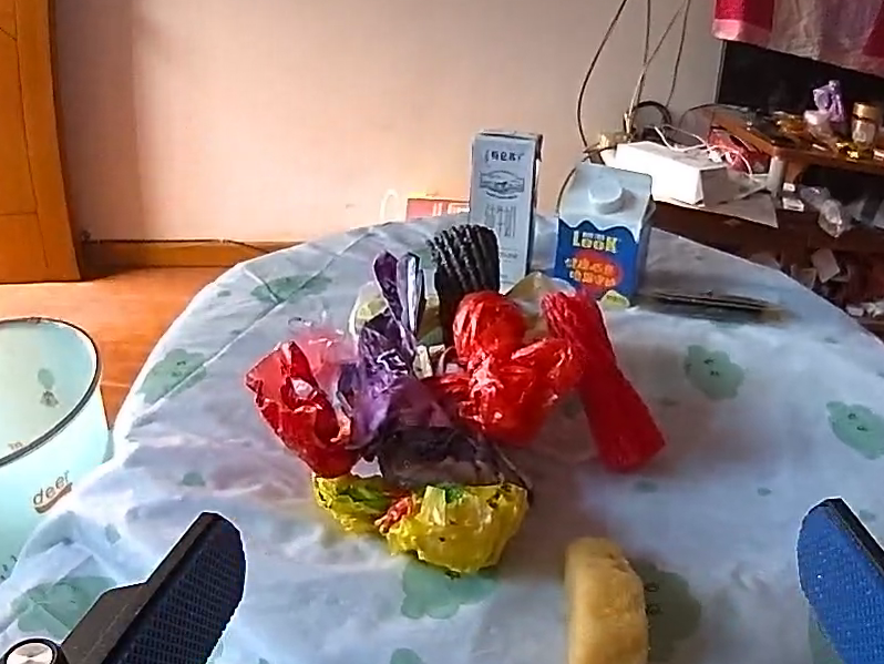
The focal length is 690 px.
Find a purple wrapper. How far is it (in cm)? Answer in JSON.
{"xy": [397, 369], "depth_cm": 35.4}
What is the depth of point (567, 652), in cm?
26.6
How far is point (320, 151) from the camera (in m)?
1.888
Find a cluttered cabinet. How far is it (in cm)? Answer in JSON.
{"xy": [855, 213], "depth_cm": 168.3}
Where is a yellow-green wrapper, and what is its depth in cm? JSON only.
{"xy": [444, 513], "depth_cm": 28.6}
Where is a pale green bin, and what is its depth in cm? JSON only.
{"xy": [7, 414], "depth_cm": 50.9}
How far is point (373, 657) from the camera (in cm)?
25.7
